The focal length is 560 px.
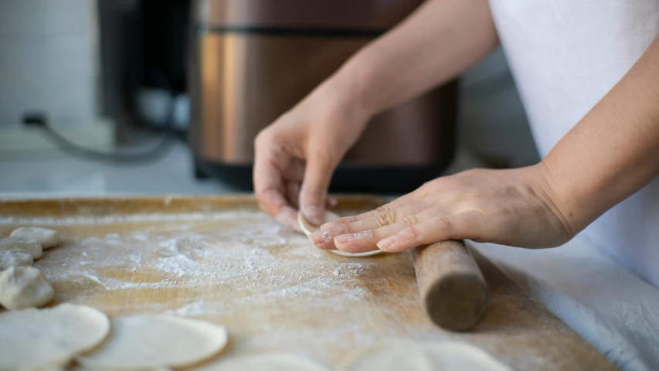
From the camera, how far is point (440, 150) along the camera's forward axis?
1.41 metres

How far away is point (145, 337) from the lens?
1.68ft

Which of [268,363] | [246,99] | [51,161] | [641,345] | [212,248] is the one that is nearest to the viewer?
[268,363]

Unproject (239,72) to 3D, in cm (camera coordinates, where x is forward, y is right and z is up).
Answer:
(128, -20, 26)

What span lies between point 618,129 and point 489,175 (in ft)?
0.48

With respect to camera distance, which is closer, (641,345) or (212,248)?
(641,345)

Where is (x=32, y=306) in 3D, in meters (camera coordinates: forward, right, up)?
(0.57, -0.30, -0.12)

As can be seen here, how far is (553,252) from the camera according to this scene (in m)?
0.83

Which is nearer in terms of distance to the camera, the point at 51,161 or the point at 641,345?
the point at 641,345

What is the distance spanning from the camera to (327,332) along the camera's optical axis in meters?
0.54

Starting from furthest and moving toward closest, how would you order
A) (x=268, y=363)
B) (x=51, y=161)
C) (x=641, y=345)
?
(x=51, y=161), (x=641, y=345), (x=268, y=363)

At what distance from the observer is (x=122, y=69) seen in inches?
79.4

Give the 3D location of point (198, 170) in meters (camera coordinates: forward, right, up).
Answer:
(1.56, -0.36, 0.04)

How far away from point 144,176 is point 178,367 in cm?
127

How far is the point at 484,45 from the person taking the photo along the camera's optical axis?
95 cm

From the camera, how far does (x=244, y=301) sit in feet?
1.96

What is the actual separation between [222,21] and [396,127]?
18.6 inches

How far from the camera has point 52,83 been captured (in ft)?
6.18

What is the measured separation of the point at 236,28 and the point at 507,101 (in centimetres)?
80

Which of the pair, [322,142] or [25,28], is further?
[25,28]

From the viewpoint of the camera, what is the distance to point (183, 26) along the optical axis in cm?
203

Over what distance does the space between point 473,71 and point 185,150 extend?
1.04m

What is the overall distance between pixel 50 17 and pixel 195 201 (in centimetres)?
128
